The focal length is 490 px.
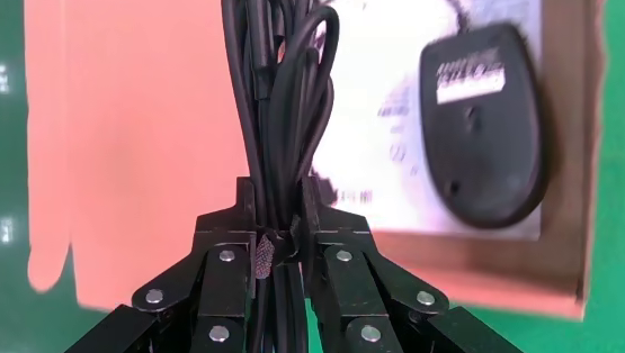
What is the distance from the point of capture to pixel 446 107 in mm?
265

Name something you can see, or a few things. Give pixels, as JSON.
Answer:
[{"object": "data cable", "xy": [279, 99]}]

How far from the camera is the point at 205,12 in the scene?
331 mm

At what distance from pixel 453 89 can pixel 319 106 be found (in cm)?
12.9

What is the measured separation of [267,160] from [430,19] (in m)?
0.17

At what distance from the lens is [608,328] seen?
0.26 metres

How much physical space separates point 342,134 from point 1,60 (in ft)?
1.28

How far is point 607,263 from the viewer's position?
253 mm

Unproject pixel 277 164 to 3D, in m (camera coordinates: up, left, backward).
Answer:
(0.004, 0.011, -0.149)

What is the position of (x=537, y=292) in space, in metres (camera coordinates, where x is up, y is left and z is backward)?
(-0.060, -0.115, -0.267)

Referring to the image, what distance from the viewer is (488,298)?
0.914 feet

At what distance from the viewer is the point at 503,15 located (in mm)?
264

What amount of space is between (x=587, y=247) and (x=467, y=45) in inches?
4.56

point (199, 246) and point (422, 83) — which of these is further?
point (422, 83)

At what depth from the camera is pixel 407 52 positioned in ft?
0.95

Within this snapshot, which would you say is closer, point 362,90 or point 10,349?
point 362,90

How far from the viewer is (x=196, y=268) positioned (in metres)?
0.12

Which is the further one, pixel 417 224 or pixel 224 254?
pixel 417 224
